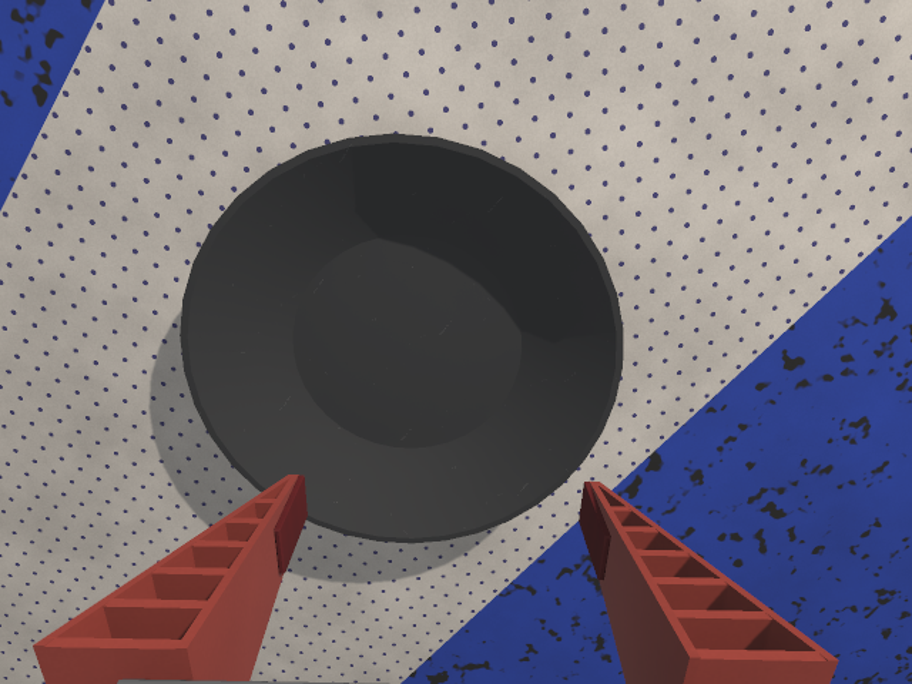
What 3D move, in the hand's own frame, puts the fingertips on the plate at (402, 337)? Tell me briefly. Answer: Move the gripper 0.8 inches to the left, 0.3 inches up and 4.1 inches forward.
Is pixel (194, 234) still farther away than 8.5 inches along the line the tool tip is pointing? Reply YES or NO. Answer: NO
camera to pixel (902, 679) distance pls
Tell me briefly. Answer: It's roughly 12.8 inches from the lens.
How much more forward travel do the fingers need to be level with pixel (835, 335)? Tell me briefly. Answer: 4.3 inches more.
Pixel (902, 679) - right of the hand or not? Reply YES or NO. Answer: YES
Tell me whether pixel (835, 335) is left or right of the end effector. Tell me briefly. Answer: Right!
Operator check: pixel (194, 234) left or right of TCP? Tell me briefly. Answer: Left!
